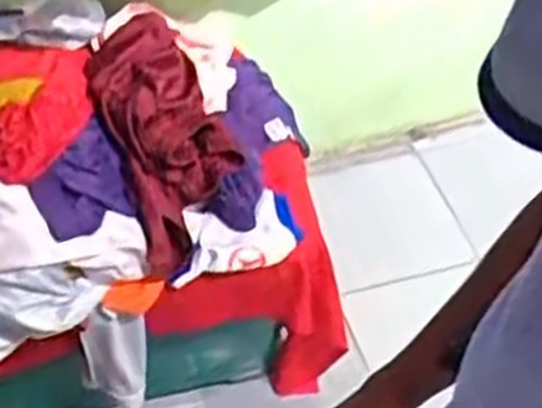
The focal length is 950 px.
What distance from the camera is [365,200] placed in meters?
1.98

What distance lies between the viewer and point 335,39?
1.83 metres

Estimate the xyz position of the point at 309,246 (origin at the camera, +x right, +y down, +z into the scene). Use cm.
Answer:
(5.4, 6.1, 137.3)

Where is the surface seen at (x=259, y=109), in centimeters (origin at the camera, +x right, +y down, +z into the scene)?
(-1.9, -15.1, 154.9)

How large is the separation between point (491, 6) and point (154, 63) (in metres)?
0.89

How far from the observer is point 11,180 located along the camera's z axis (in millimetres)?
1212

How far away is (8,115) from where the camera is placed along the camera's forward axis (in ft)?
4.02

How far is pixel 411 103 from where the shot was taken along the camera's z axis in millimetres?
2029

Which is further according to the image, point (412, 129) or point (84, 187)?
point (412, 129)

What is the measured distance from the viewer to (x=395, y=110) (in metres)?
2.01

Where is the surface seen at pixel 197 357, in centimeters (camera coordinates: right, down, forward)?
(-12.0, 25.3, 155.1)

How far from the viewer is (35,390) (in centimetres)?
156.6

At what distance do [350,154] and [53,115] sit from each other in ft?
3.04

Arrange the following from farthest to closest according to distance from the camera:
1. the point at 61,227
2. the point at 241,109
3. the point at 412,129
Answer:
the point at 412,129 → the point at 241,109 → the point at 61,227

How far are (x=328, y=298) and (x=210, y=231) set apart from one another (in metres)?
0.23

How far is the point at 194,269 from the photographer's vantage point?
1.30 metres

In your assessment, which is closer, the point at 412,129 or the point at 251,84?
the point at 251,84

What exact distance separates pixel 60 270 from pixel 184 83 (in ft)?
1.10

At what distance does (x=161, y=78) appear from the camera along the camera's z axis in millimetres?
1347

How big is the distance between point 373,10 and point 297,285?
669mm

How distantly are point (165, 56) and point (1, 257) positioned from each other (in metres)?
0.39

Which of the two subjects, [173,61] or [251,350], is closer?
[173,61]

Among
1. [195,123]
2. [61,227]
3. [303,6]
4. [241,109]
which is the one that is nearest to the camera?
[61,227]
